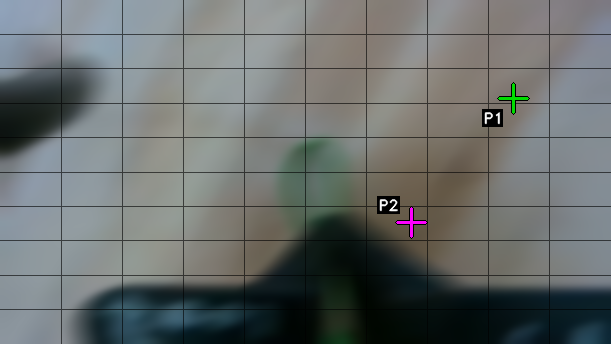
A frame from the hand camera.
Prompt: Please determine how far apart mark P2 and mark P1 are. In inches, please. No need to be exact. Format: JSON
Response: {"estimate_in": 2}

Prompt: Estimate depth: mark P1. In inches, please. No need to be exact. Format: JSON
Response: {"estimate_in": 4}

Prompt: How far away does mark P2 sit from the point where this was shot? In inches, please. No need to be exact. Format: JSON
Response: {"estimate_in": 4}

